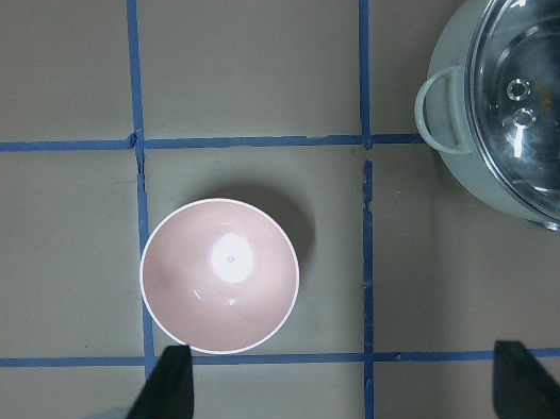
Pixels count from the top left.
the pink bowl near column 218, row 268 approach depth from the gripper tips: 36 cm
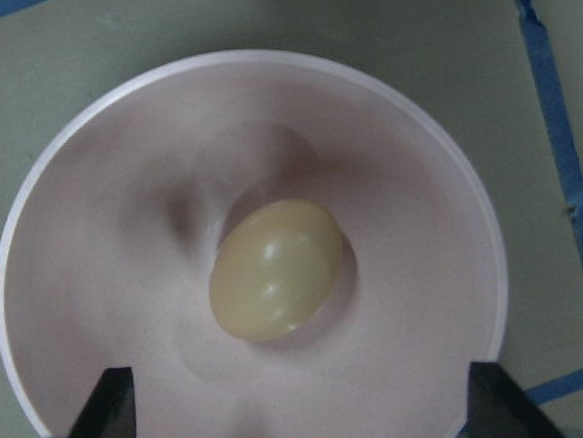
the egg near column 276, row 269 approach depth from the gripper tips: 3 cm
